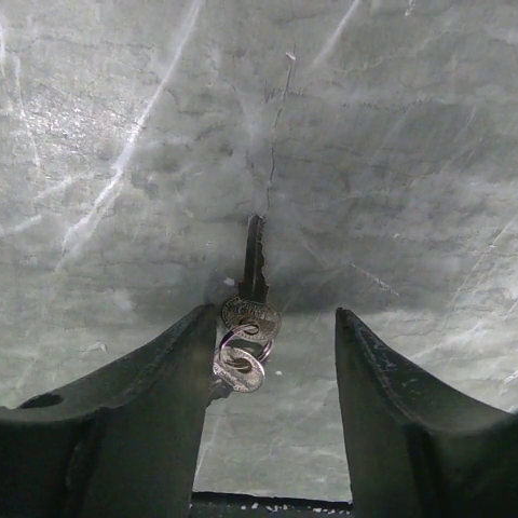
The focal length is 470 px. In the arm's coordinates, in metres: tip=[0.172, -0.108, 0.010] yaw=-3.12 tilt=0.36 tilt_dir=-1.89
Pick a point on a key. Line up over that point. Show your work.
Key: at (254, 259)
Going straight down, the gripper lands at: (273, 311)
Gap right in the picture ≈ -0.006 m
Gap up in the picture ≈ 0.019 m
Picture right, in the arm's axes = (cos(yaw), sin(yaw)) = (cos(-3.12), sin(-3.12)) = (-1.000, -0.022)
Picture up, in the arm's axes = (-sin(yaw), cos(yaw)) = (0.022, -1.000)
Move = gap right · picture right + gap up · picture up = -0.006 · (-1.000, -0.022) + 0.019 · (0.022, -1.000) = (0.006, -0.019) m
Goal = tip + move = (0.172, -0.108) + (0.006, -0.019) = (0.178, -0.127) m
Distance to move = √(0.006² + (-0.019)²) = 0.01992 m
Already lined up (within 0.02 m)? 0.01992 < 0.02, so yes
